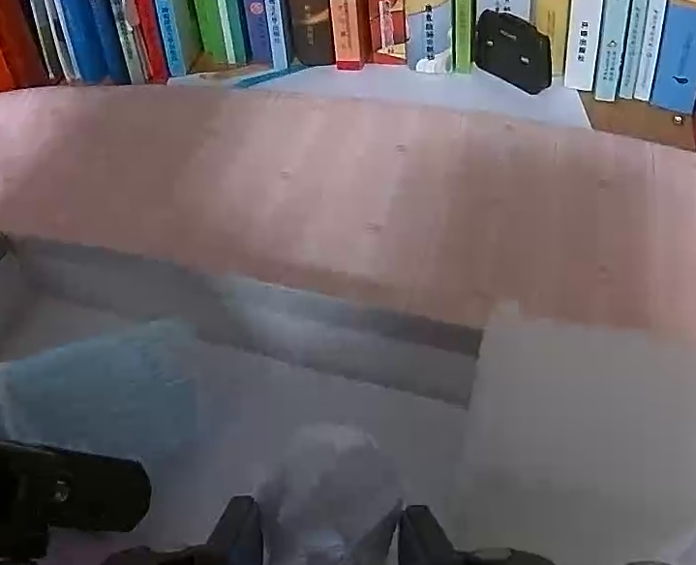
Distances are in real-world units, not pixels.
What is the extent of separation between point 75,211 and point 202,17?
13.0 cm

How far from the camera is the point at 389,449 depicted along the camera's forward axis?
0.203 meters

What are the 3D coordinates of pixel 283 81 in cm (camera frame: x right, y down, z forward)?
(-3.2, -10.3, 35.9)

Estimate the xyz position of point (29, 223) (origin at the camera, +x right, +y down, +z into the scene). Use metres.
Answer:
(-0.136, -0.027, 0.289)

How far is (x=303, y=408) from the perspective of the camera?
0.704ft

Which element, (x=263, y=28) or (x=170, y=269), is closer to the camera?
(x=170, y=269)

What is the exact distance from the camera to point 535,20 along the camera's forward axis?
0.330m

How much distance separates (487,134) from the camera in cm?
30.9

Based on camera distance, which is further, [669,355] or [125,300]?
[125,300]

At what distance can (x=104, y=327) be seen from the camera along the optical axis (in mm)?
241

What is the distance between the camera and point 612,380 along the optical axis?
152mm

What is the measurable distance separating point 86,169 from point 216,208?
0.072 m

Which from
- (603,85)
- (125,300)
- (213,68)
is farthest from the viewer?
(213,68)

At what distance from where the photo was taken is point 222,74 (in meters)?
0.367

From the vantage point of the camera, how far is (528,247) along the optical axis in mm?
262

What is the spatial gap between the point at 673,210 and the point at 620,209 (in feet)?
0.077

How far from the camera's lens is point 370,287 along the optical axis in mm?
254

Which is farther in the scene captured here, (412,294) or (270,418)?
(412,294)

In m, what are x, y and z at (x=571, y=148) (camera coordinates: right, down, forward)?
(0.097, -0.059, 0.300)

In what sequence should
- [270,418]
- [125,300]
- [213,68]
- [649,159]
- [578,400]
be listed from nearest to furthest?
[578,400] → [270,418] → [125,300] → [649,159] → [213,68]

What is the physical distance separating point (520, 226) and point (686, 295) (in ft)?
0.224

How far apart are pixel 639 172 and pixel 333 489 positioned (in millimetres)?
214

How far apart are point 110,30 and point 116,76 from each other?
0.028 m
